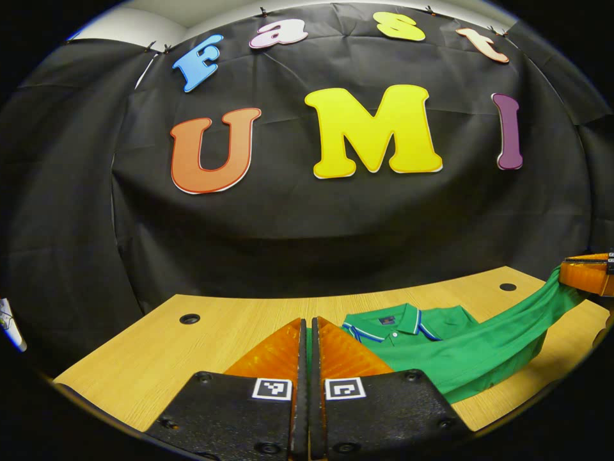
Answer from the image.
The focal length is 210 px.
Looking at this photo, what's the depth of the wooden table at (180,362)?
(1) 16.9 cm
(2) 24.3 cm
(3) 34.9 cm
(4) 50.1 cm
(2) 24.3 cm
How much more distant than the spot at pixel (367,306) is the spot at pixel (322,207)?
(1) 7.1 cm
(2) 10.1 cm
(1) 7.1 cm
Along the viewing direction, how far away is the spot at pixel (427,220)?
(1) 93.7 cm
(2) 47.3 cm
(2) 47.3 cm
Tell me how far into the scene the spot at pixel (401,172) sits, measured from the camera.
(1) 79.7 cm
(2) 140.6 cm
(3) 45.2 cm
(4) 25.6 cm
(3) 45.2 cm
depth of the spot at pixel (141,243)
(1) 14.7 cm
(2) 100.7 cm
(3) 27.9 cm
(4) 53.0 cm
(4) 53.0 cm
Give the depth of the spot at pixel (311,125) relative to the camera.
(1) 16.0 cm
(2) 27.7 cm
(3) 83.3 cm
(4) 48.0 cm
(4) 48.0 cm
